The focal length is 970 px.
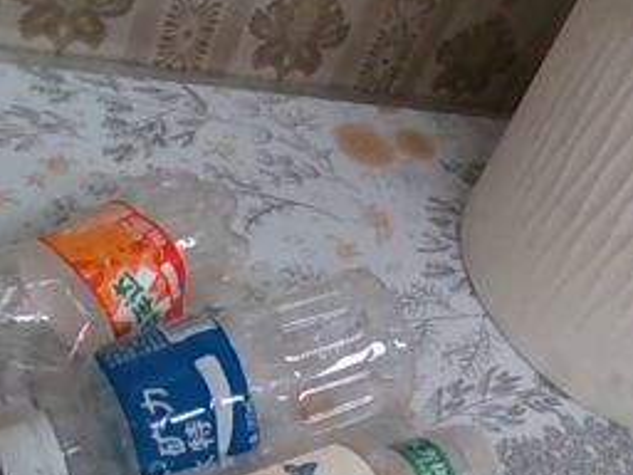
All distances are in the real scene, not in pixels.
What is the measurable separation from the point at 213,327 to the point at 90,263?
5.7 centimetres

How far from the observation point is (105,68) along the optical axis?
567mm

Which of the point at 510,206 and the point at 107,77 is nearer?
the point at 510,206

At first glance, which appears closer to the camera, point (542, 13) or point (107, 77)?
point (107, 77)

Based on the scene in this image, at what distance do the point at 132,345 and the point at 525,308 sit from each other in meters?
0.235

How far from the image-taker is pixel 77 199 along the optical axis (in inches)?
18.89

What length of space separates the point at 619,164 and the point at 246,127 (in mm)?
224

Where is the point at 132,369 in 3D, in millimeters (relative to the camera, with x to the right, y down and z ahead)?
(-65, 48, 347)

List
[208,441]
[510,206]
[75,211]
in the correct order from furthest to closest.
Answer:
[510,206]
[75,211]
[208,441]

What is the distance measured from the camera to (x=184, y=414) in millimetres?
343

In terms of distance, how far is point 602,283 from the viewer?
46.6 cm

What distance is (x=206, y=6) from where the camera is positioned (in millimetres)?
591

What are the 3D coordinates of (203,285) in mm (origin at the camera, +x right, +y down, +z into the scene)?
(-48, 21, 421)

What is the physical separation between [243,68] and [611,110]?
10.58 inches

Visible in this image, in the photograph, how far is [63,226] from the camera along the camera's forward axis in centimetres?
39.6

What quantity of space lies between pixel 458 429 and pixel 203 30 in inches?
12.41

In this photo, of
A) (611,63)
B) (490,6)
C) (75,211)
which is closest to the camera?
(611,63)

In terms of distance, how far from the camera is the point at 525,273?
0.504 meters

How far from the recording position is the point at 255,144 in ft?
1.851

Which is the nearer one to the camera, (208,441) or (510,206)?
(208,441)

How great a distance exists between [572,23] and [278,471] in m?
0.280

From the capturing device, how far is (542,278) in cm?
49.5

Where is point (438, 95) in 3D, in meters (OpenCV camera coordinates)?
(0.090, -0.102, 0.708)
